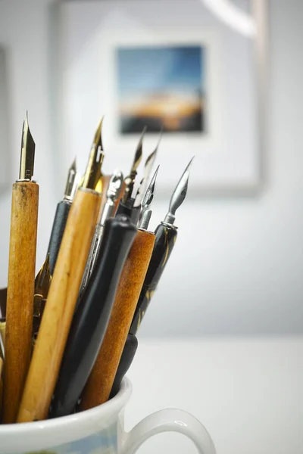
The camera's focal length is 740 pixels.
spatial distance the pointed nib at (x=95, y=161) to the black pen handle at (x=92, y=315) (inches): 2.5
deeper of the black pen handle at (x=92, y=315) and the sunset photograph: sunset photograph
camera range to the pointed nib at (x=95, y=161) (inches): 11.8
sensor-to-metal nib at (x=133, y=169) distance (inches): 12.1
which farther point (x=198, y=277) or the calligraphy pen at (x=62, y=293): point (x=198, y=277)
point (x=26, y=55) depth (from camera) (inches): 51.8
